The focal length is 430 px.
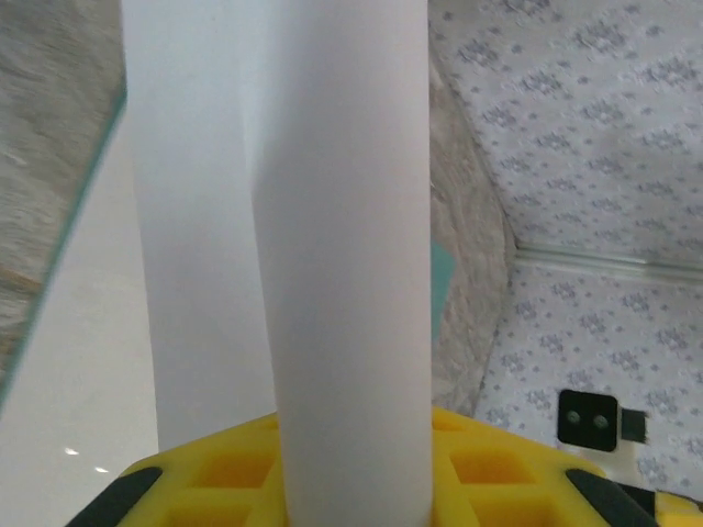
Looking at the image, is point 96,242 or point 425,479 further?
point 96,242

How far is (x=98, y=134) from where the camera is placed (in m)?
0.219

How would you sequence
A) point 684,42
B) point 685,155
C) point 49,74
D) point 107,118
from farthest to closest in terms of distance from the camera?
point 685,155
point 684,42
point 107,118
point 49,74

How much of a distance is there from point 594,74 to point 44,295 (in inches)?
21.73

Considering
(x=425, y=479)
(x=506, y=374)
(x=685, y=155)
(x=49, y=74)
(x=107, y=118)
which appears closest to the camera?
(x=425, y=479)

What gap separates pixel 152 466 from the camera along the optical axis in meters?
0.064

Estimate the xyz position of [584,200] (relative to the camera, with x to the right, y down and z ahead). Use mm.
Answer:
(384, -107, 721)

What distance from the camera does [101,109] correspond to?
8.60 inches

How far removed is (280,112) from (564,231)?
898 mm

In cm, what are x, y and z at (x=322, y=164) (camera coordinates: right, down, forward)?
(-0.4, -1.2, 5.0)

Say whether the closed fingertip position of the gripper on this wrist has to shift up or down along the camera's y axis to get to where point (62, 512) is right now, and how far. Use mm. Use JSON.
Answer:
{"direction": "down", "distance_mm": 99}

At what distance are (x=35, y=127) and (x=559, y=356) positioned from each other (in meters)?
0.894

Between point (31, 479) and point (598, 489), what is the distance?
26.6cm

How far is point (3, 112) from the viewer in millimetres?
187

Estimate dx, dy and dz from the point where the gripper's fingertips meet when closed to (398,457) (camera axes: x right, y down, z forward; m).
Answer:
(0.004, -0.010, -0.038)

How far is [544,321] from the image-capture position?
89.4 centimetres

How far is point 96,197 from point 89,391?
10.6 centimetres

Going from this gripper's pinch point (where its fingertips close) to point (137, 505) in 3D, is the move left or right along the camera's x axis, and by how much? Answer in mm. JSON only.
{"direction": "left", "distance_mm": 29}

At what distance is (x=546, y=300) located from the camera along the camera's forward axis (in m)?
0.909

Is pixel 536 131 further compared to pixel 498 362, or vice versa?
pixel 498 362

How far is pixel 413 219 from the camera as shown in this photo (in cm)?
5.4

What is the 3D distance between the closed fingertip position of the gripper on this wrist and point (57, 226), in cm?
19.7

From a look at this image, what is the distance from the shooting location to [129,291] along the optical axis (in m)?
0.243

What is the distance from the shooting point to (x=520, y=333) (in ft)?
2.980

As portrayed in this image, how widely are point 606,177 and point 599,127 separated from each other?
115 mm

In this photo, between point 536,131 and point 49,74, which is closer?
point 49,74

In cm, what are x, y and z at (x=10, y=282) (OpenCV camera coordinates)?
(-16.1, 0.9, 19.8)
